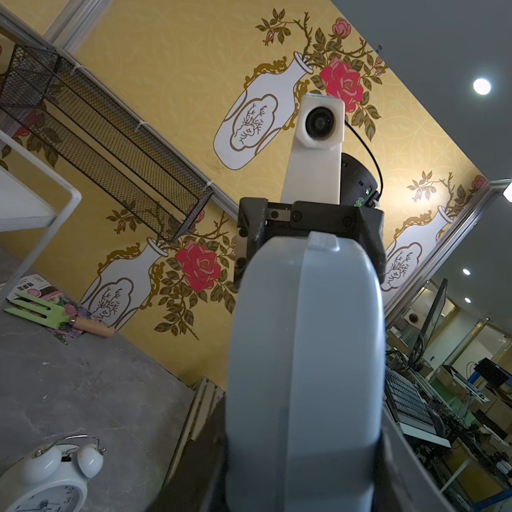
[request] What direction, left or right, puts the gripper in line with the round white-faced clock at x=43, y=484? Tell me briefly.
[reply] It's left for the round white-faced clock at x=43, y=484.
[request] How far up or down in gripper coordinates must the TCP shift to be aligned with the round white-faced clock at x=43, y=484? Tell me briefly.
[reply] It's 26.4 centimetres down in the gripper's frame.
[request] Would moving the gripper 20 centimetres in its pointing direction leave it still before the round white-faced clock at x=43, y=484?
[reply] no
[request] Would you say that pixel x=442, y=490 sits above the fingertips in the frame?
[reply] No.
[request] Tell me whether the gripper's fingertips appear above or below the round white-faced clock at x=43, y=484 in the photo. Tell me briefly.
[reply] The gripper's fingertips appear above the round white-faced clock at x=43, y=484 in the photo.
